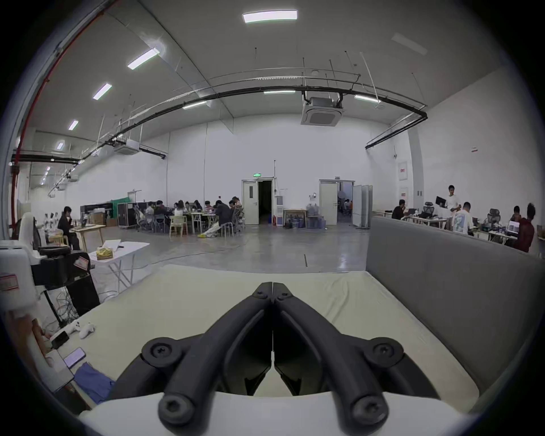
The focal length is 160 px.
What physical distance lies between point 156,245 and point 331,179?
7.440 m

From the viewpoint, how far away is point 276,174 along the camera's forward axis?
24.167ft

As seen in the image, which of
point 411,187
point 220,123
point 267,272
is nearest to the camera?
point 267,272

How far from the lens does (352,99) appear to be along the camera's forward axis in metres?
5.048

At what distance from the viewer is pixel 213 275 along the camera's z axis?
1.305m

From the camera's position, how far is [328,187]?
726.6 centimetres

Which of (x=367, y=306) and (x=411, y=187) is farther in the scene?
(x=411, y=187)

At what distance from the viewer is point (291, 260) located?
123.36 inches

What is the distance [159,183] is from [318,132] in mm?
9040

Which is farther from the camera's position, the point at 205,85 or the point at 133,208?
the point at 133,208

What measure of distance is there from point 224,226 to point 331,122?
460.7cm

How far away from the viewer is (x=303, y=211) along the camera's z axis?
6965mm

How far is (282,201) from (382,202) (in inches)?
205.07

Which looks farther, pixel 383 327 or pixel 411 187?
pixel 411 187

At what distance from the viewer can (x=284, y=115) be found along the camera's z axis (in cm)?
694.6

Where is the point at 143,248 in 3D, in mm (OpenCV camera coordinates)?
(-1224, 284, 1205)

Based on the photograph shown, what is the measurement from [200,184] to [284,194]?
4310mm

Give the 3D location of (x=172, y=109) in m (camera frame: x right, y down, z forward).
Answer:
(-2.754, -2.985, 3.230)

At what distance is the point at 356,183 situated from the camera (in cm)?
712.0

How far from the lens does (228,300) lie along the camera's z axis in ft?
3.097

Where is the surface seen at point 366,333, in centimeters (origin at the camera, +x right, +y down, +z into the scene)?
(46.4, 56.7, 57.4)

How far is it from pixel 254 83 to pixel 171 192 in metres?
6.932

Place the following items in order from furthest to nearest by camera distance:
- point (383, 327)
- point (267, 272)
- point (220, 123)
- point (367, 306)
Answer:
point (220, 123)
point (267, 272)
point (367, 306)
point (383, 327)
